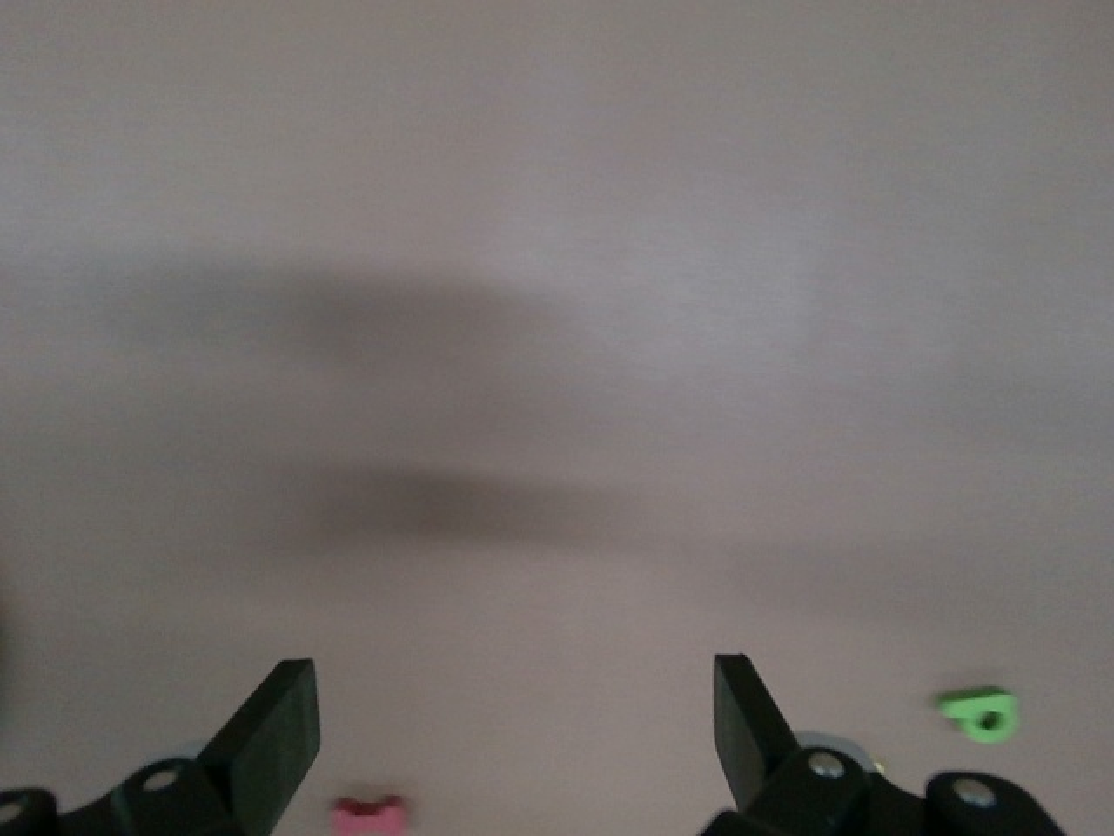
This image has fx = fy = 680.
the green letter distance to camera (cm): 31
the green letter physical width (cm): 3
